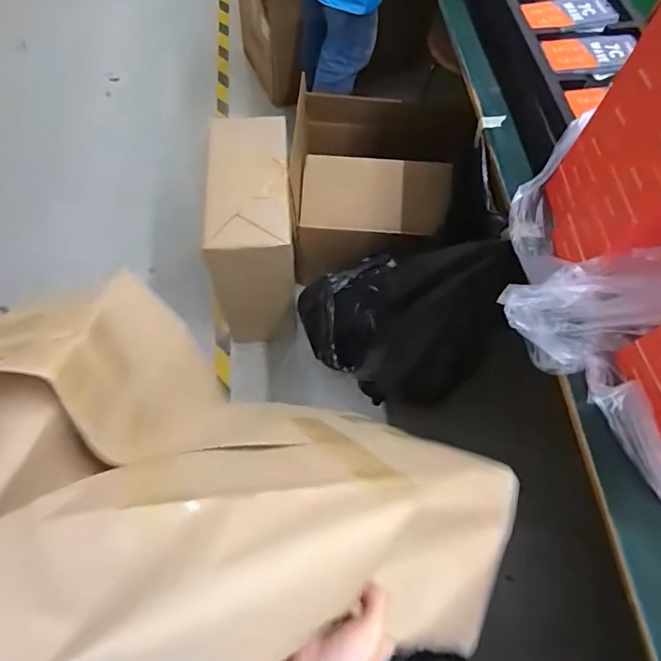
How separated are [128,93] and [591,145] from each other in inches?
84.95

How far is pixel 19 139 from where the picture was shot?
2.033m

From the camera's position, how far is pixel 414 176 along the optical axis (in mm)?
1211

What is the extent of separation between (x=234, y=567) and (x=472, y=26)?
1.024m

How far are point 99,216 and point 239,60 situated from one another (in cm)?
91.6

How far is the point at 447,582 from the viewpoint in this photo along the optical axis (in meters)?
0.498

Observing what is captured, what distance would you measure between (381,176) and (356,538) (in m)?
0.973

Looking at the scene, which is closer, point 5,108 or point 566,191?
point 566,191

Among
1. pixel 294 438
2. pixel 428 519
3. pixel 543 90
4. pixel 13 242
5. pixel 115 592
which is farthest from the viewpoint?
pixel 13 242

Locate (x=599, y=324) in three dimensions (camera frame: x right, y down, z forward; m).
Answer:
(0.358, -0.012, 0.670)

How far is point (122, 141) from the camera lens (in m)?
2.180

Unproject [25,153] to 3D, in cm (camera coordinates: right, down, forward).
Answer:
(-132.0, -77.0, 203.9)

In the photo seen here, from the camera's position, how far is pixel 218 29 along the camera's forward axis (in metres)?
2.009

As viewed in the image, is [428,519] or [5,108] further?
[5,108]

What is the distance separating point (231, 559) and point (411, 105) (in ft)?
4.084

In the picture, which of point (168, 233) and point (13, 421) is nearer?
point (13, 421)

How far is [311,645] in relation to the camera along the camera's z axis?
438mm

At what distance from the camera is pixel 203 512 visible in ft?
1.346

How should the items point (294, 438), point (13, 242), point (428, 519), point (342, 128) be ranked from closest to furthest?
point (428, 519), point (294, 438), point (342, 128), point (13, 242)

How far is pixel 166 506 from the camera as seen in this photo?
406mm

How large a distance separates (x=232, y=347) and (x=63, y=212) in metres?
1.244

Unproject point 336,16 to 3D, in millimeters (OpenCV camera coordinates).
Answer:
(16, -869, 1276)

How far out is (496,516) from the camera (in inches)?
20.67
